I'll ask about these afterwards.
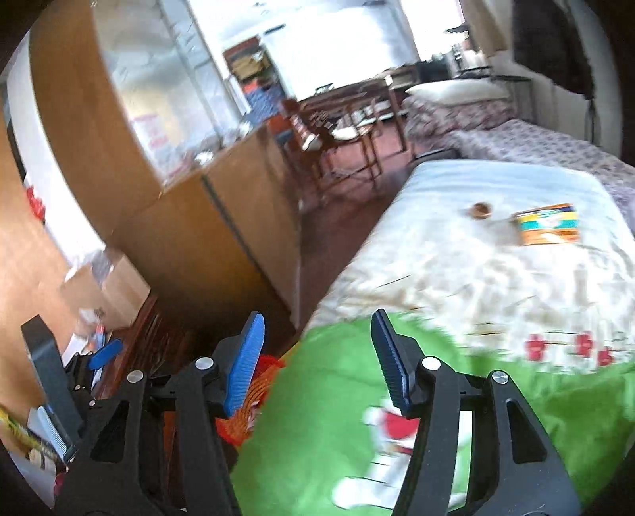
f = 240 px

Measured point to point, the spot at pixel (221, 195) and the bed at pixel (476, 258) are 0.637 m apart.
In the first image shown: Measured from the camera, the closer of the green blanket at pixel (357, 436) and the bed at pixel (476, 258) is the green blanket.
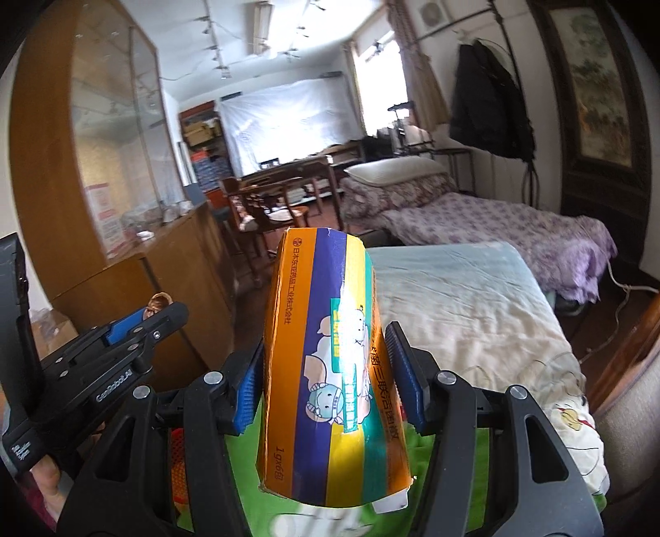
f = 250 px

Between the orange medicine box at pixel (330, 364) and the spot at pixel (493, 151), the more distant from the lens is the spot at pixel (493, 151).
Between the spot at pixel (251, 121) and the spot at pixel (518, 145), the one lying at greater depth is the spot at pixel (251, 121).
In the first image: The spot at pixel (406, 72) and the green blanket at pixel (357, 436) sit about 3.992 m from each other.
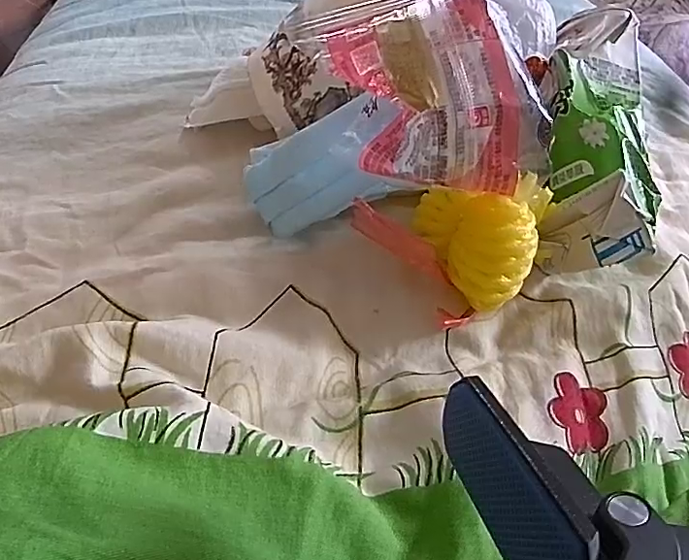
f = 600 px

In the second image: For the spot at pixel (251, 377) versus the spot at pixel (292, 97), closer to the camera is the spot at pixel (251, 377).
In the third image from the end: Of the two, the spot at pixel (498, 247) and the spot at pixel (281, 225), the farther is the spot at pixel (281, 225).
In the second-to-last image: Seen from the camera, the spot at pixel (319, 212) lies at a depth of 3.041 m.
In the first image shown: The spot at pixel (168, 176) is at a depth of 0.630 m.
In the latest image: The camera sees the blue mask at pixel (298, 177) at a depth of 0.211 m.
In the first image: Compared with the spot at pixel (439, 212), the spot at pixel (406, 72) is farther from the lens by 2.318 m.
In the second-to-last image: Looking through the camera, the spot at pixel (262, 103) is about 3.067 m away.
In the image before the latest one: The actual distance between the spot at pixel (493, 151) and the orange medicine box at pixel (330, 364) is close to 1.486 m.
